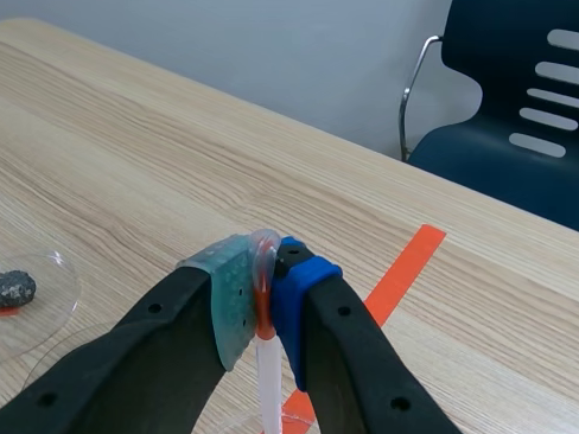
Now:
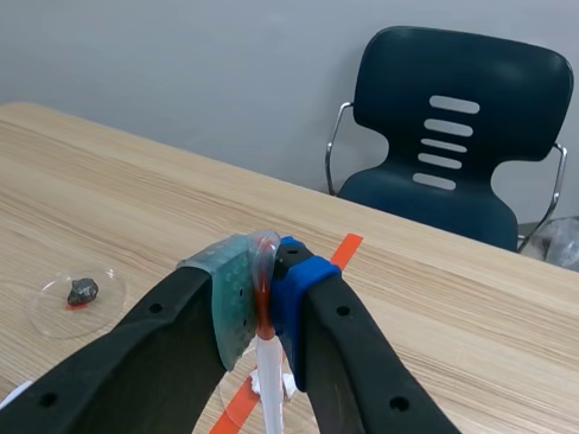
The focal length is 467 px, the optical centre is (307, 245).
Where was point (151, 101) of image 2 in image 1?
[194, 27]
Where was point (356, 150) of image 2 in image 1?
[440, 99]
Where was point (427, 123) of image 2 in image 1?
[540, 68]
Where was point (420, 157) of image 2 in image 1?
[523, 112]
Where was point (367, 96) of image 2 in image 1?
[461, 29]
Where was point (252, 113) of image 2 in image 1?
[313, 46]
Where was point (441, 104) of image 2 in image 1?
[564, 42]
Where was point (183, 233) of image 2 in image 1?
[180, 205]
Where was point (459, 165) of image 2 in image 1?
[575, 126]
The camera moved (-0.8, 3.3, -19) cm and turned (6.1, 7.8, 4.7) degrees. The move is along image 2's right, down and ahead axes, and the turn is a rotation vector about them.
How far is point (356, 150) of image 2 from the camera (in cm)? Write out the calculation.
In image 1: (440, 99)
Lens distortion: small
With the camera's turn undone = (440, 99) rotated by (-6.1, -7.8, -4.7) degrees = (361, 148)
Parallax in x = 361 - 356 = 5 px, too small to triangulate
Estimated depth ≈ 124.4 cm
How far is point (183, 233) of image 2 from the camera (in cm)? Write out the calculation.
In image 1: (180, 205)
Lens distortion: small
With the camera's turn undone = (180, 205) rotated by (-6.1, -7.8, -4.7) degrees = (108, 268)
Parallax in x = 108 - 183 = -75 px
Pixels from centre = 108 - 307 = -199 px
Depth = (focal length × move right - pixels from centre × move ahead) / parallax = (467 × (-0.8) - (-199) × (-19)) / (-75) = (-373.6 - 3781) / (-75) = -4154.6 / (-75) = 55.4 cm
